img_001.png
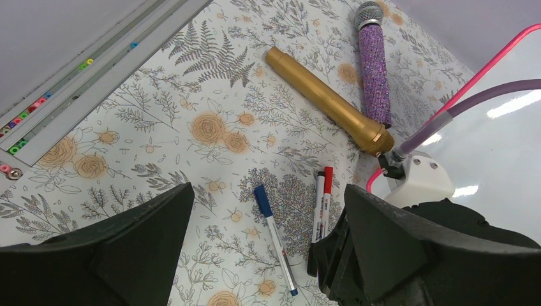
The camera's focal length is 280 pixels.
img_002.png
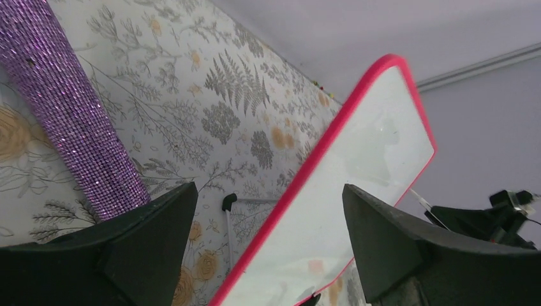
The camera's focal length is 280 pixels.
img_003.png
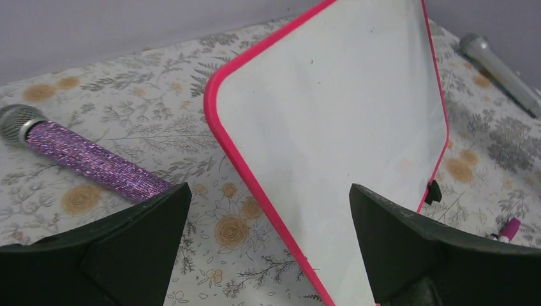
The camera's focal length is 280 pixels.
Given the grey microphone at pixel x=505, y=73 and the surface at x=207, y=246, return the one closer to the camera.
The surface at x=207, y=246.
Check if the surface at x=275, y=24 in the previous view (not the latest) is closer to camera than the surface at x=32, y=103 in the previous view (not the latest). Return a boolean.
False
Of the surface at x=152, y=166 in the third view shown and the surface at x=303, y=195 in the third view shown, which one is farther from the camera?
The surface at x=152, y=166 in the third view shown.
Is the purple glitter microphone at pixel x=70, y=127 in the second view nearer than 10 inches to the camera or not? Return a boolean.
True
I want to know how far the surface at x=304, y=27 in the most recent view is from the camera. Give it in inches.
7.6 inches.
